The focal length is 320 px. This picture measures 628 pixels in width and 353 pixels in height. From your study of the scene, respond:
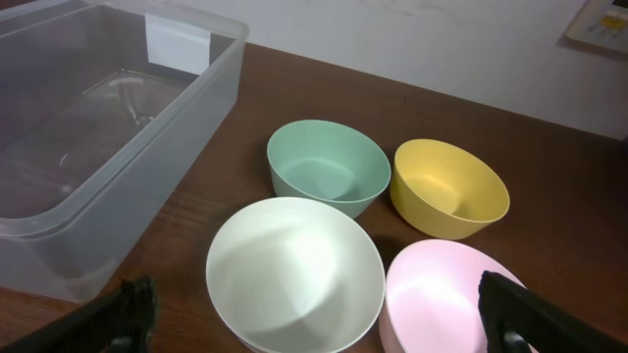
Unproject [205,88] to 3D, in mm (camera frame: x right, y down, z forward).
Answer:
(-91, -75, 274)

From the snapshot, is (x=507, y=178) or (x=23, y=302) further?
(x=507, y=178)

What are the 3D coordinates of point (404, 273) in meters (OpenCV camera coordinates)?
(0.076, 0.080, 0.259)

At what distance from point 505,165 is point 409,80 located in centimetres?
23.1

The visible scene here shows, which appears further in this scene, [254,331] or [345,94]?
[345,94]

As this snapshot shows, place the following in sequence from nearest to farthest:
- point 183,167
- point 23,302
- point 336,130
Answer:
1. point 23,302
2. point 183,167
3. point 336,130

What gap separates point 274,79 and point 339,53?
0.150m

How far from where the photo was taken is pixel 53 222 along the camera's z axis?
0.492ft

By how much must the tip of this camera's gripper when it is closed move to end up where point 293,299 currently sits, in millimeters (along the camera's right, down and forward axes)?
(-13, 60, 148)

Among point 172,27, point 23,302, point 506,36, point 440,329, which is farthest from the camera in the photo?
point 506,36

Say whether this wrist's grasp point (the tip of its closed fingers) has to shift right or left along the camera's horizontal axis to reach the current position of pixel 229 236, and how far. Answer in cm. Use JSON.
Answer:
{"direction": "left", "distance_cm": 5.9}

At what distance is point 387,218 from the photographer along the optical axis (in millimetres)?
327

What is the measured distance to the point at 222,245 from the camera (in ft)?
0.737

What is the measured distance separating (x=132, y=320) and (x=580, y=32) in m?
0.667

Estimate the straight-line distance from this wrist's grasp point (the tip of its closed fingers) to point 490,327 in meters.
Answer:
0.052

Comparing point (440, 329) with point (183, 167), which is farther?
point (183, 167)

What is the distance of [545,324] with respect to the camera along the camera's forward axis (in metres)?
0.068

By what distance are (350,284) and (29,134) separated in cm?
34.2

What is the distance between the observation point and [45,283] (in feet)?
0.626

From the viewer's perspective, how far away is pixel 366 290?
229 mm

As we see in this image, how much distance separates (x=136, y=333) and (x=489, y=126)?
582 millimetres

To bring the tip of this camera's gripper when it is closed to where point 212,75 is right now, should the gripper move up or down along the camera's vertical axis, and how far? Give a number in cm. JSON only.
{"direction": "up", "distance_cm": 12.4}

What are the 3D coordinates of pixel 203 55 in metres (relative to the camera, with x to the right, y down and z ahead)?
(-0.134, -0.149, 0.395)

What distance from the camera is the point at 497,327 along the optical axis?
0.281 feet

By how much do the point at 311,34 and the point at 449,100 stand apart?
0.276m

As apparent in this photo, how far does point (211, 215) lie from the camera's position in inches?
11.25

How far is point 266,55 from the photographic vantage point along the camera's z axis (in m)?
0.562
